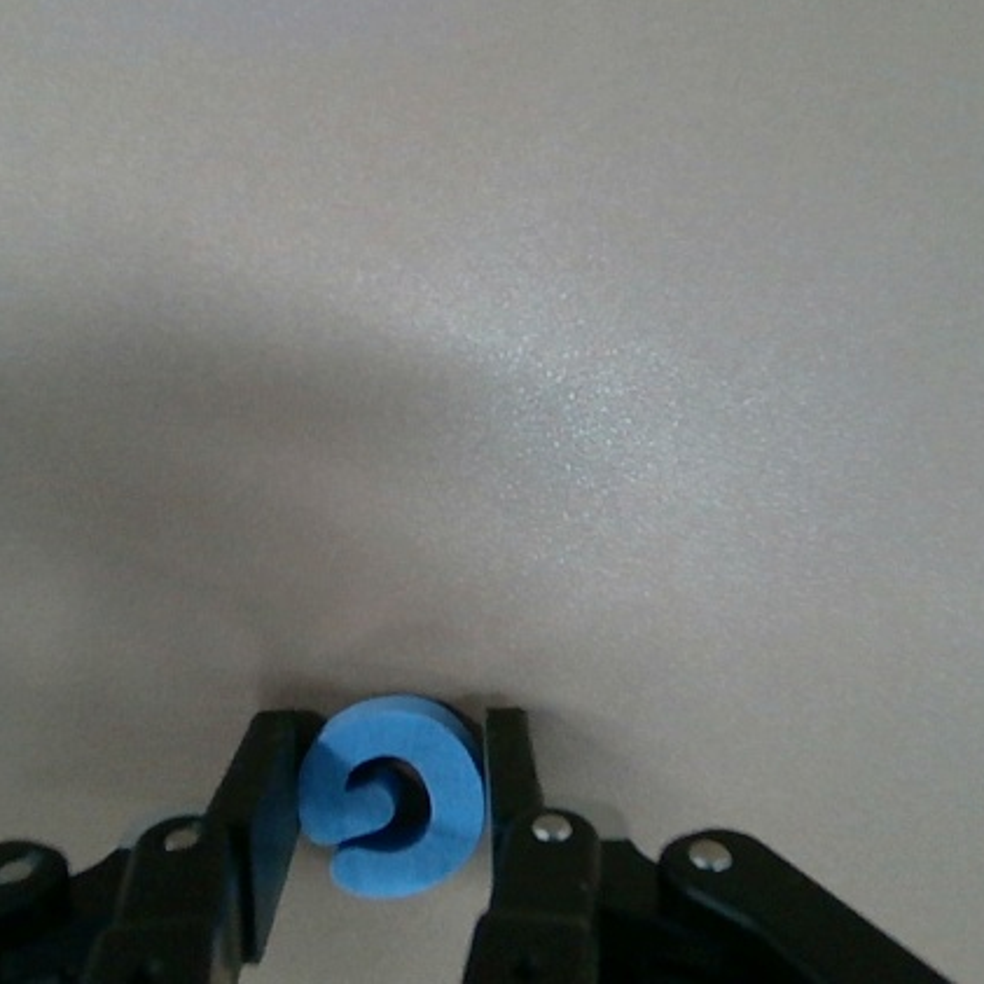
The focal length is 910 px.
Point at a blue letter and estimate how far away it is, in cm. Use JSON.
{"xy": [389, 791], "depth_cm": 14.8}
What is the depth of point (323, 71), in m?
0.153
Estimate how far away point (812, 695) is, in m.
0.163
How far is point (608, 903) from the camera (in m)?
0.107
